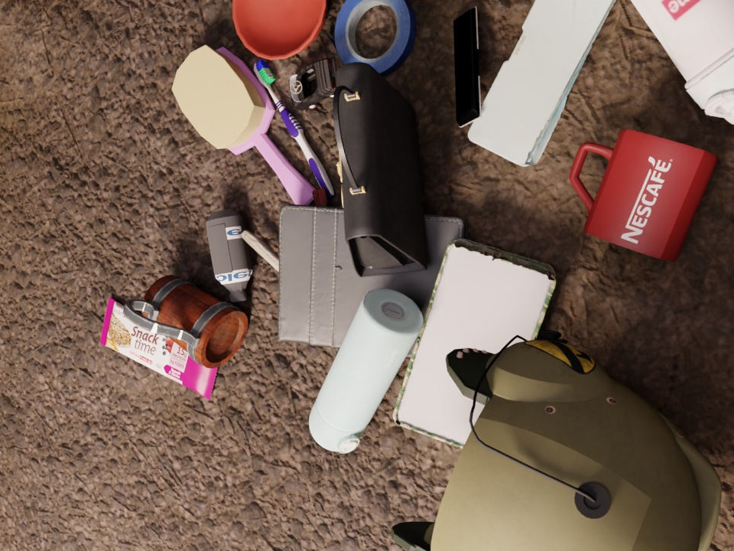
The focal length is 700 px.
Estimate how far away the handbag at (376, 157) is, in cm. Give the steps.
Edges: (367, 64), (388, 274)
Real span across the view ≈ 19.6 cm
Apparent span = √((388 − 367)² + (274 − 64)²) = 211 px
Distance from the camera = focal length × real span ÷ apparent span = 700 × 19.6 ÷ 211 = 65.0 cm
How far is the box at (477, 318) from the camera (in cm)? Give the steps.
Edges: (506, 251), (442, 441)
Real span across the view ≈ 20.5 cm
Apparent span = √((506 − 442)² + (441 − 251)²) = 200 px
Distance from the camera = focal length × real span ÷ apparent span = 700 × 20.5 ÷ 200 = 71.8 cm
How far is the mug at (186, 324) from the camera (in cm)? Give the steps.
Edges: (128, 300), (228, 360)
Real span across the view ≈ 14.1 cm
Apparent span = √((228 − 128)² + (360 − 300)²) = 117 px
Distance from the camera = focal length × real span ÷ apparent span = 700 × 14.1 ÷ 117 = 84.4 cm
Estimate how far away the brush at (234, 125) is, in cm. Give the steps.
Edges: (192, 51), (308, 204)
Real span across the view ≈ 22.6 cm
Apparent span = √((308 − 192)² + (204 − 51)²) = 192 px
Distance from the camera = focal length × real span ÷ apparent span = 700 × 22.6 ÷ 192 = 82.4 cm
